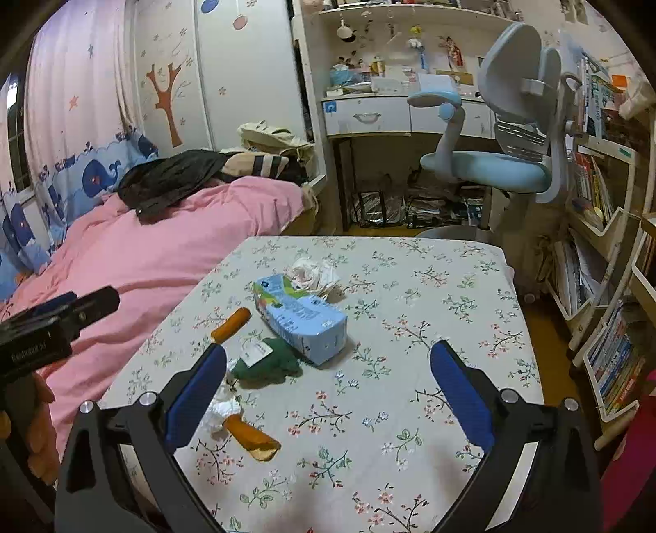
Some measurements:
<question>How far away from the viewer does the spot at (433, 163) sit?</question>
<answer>62.5 cm.</answer>
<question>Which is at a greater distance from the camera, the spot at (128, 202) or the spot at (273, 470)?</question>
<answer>The spot at (128, 202).</answer>
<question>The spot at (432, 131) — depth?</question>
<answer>95.4 cm.</answer>
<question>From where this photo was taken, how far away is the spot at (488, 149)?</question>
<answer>107.1 cm.</answer>
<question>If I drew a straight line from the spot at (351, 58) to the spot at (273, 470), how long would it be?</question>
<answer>187.8 cm.</answer>
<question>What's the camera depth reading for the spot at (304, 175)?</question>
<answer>104.3 cm.</answer>
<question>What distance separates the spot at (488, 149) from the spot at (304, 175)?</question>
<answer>103.9 cm.</answer>
